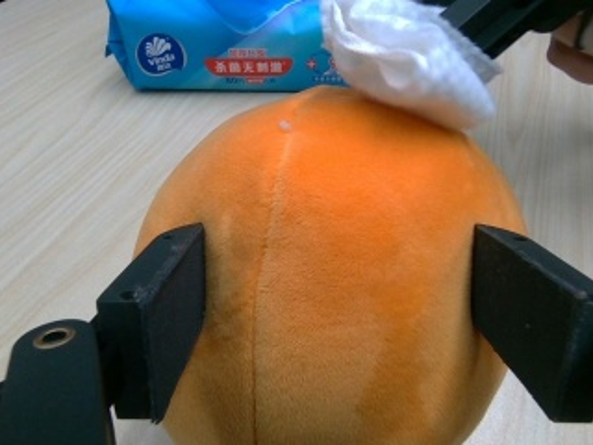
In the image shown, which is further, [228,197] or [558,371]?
[228,197]

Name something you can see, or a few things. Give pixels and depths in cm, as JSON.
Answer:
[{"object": "wipe", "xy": [410, 60], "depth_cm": 9.5}]

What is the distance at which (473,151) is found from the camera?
0.331 feet

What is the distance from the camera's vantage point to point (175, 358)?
0.073 meters

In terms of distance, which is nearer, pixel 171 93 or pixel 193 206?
pixel 193 206

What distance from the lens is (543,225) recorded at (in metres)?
0.211

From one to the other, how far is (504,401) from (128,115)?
0.284 metres

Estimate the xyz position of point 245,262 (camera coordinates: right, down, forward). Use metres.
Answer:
(-0.011, 0.008, 0.083)

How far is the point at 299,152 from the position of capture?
86 millimetres

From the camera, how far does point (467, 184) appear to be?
0.093 meters

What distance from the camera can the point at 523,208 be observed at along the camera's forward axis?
220 mm

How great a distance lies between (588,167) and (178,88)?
28.1cm

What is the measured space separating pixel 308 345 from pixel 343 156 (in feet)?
0.130

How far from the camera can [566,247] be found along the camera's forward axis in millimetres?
201

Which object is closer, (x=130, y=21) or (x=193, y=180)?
(x=193, y=180)

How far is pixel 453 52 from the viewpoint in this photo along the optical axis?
3.93 inches

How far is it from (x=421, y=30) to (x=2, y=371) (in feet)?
0.657

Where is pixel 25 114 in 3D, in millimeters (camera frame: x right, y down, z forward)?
(-199, -79, 295)
